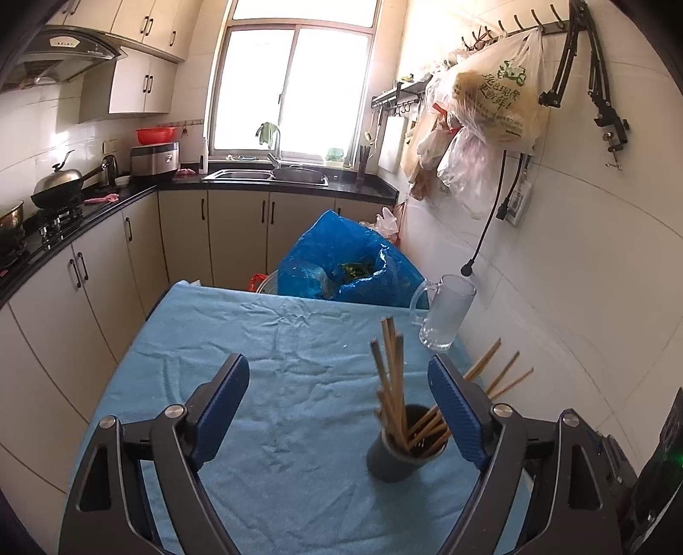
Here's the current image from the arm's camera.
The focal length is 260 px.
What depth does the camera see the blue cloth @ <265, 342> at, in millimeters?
Roughly 476 millimeters
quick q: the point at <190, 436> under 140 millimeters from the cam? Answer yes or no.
Yes
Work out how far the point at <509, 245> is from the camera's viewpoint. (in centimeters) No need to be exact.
Roughly 56 centimeters
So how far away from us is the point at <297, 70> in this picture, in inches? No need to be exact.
Roughly 57 inches
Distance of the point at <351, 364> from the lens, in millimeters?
Roughly 467 millimeters
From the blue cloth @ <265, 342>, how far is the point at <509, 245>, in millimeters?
Roughly 611 millimeters
